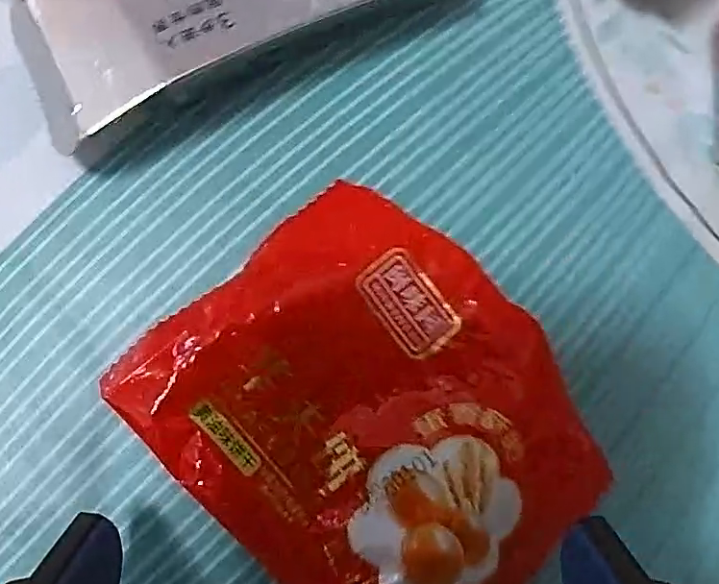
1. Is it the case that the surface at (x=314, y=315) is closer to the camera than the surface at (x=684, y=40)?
yep
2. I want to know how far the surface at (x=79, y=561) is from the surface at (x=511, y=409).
3.8 inches
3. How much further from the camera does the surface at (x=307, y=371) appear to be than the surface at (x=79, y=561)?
1.6 inches
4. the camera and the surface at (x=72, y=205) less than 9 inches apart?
yep
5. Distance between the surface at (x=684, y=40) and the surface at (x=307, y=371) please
6.9 inches
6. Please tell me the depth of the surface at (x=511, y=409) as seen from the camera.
5.1 inches
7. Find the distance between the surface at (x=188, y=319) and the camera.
5.1 inches
